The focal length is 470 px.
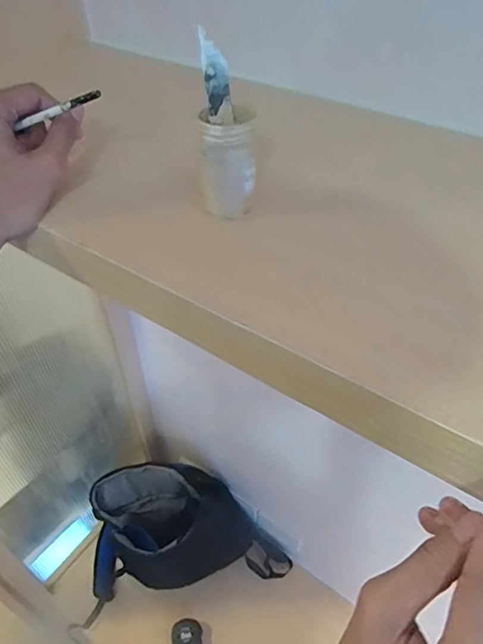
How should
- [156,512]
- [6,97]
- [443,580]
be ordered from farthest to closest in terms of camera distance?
[156,512], [6,97], [443,580]

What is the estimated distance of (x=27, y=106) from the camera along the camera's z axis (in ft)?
1.084

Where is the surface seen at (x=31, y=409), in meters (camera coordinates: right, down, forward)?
(-0.550, 0.229, 1.236)

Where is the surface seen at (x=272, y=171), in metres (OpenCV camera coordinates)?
(0.025, -0.121, 0.378)

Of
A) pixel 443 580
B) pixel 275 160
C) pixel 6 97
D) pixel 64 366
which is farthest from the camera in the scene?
pixel 64 366

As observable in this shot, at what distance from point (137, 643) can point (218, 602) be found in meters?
0.189

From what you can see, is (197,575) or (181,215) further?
(197,575)

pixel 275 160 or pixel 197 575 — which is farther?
pixel 197 575

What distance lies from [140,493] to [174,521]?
98 millimetres

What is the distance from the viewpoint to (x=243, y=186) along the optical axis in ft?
1.041

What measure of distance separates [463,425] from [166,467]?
0.912 m

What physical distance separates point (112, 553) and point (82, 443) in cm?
27.1

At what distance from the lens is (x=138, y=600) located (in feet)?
3.510

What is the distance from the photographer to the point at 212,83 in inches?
11.93

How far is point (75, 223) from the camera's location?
1.091 ft

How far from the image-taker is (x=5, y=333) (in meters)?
1.073

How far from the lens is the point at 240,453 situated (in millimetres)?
1116

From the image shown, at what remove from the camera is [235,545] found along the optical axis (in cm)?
113.2

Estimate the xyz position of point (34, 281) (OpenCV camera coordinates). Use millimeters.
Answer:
(-432, -85, 987)

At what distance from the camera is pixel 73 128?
1.138 feet

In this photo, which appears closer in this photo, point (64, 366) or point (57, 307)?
point (57, 307)

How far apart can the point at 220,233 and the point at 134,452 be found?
104.1 centimetres

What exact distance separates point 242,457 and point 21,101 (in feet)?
3.063
